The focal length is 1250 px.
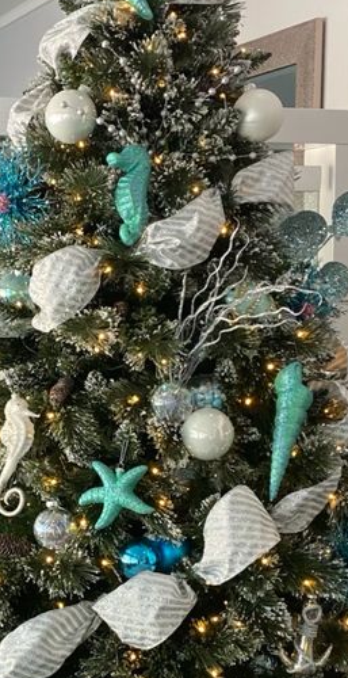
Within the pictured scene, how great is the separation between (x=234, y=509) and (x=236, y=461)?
0.27 feet

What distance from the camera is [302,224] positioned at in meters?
1.69

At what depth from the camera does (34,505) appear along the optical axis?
1566 millimetres

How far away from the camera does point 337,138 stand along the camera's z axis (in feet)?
8.05

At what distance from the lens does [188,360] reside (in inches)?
60.8

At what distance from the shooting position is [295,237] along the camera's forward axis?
1.68m

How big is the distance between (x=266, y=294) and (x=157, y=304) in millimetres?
138

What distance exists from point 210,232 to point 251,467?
0.95ft

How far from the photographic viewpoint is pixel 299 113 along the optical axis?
2383mm

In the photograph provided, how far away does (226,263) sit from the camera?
5.28 feet

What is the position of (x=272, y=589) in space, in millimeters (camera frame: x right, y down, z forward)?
(120, 302, 1502)

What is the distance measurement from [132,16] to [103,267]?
1.03 ft

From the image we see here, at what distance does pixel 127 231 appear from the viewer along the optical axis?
153cm

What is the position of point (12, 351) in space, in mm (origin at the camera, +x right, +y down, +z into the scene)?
(-208, 17, 1620)

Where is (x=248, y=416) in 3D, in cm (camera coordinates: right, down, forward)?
(9, 10, 159)

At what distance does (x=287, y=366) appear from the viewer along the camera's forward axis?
4.95 ft

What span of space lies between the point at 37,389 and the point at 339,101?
1.34 metres

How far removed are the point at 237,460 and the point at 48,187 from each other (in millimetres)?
421
